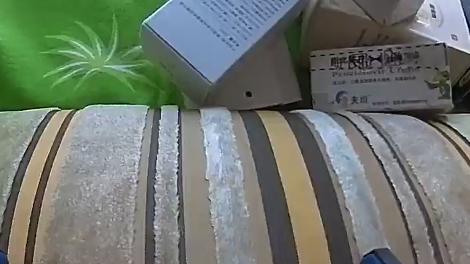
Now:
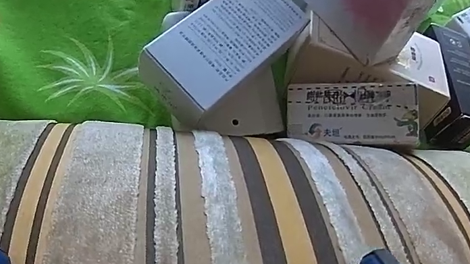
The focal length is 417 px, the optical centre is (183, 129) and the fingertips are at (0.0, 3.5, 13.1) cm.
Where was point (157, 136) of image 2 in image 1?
[160, 116]
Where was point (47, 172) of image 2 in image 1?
[44, 164]
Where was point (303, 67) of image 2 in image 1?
[318, 32]
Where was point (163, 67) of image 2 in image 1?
[165, 41]
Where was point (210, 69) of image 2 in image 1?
[215, 39]
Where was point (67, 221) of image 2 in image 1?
[64, 216]
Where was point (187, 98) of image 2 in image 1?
[193, 72]
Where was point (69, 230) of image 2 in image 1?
[66, 225]
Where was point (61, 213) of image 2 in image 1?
[58, 208]
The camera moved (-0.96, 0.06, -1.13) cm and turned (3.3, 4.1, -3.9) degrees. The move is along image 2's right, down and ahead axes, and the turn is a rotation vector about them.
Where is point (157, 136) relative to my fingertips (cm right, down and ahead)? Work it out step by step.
In image 1: (160, 116)
Lens distortion: small
With the camera's turn undone = (160, 116) rotated by (-3.3, -4.1, 3.9) degrees = (130, 137)
Disparity in x = 130 - 157 = -27 px
Pixels from centre = 130 - 183 = -53 px
Depth = (focal length * move right - pixels from centre * move ahead) / disparity = (417 * (-0.96) - (-53) * (-1.13)) / (-27) = (-400.32 - 59.89) / (-27) = -460.21 / (-27) = 17.0 cm
Right of the camera = (x - centre x) * depth / focal length = (157 - 183) * 17.0 / 417 = -1.1 cm
Down from the camera = (y - centre y) * depth / focal length = (136 - 129) * 17.0 / 417 = 0.3 cm
From the fingertips = (right, down, depth) - fingertips = (-1.1, 0.3, 17.0) - (0.0, 3.5, 13.1) = (-1.1, -3.2, 3.9) cm
Between the fingers? no
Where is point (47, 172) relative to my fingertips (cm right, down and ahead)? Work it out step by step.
In image 1: (44, 164)
Lens distortion: small
With the camera's turn undone = (44, 164) rotated by (-3.3, -4.1, 3.9) degrees = (6, 179)
Disparity in x = 6 - 47 = -41 px
Pixels from centre = 6 - 183 = -177 px
Depth = (focal length * move right - pixels from centre * move ahead) / disparity = (417 * (-0.96) - (-177) * (-1.13)) / (-41) = (-400.32 - 200.01) / (-41) = -600.33 / (-41) = 14.6 cm
Right of the camera: about -4.9 cm
Down from the camera: about 1.6 cm
From the fingertips = (right, down, depth) - fingertips = (-4.9, 1.6, 14.6) - (0.0, 3.5, 13.1) = (-4.9, -1.9, 1.5) cm
Between the fingers? no
